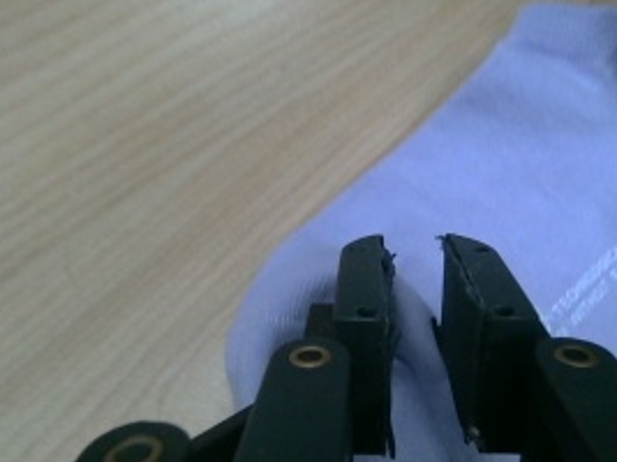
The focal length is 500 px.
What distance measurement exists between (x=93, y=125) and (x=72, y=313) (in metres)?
0.06

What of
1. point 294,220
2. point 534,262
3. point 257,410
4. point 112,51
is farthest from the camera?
point 112,51

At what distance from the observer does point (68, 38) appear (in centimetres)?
16.6

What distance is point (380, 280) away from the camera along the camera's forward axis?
0.08 meters

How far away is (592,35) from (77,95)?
0.508ft

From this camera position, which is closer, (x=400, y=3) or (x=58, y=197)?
(x=58, y=197)

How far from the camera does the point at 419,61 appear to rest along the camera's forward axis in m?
0.16

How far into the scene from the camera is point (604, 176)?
125 millimetres

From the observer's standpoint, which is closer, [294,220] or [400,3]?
[294,220]

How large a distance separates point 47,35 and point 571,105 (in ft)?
0.52

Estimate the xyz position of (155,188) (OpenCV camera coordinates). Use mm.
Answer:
(-41, -11, 141)

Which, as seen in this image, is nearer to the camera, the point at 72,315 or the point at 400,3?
the point at 72,315

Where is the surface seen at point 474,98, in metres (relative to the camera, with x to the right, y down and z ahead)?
(0.048, -0.038, 0.142)

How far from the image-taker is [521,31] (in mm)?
154

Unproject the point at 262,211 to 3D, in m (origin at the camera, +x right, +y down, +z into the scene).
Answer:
(-0.012, -0.005, 0.137)

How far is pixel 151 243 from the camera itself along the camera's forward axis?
0.440 ft

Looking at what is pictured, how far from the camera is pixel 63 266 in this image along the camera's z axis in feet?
0.43

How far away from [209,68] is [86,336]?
86mm

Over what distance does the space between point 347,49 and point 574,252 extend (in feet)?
0.31

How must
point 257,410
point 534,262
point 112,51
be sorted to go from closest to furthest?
1. point 257,410
2. point 534,262
3. point 112,51

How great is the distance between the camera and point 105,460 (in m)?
0.06

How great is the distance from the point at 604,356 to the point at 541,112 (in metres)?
0.09

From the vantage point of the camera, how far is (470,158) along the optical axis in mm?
131
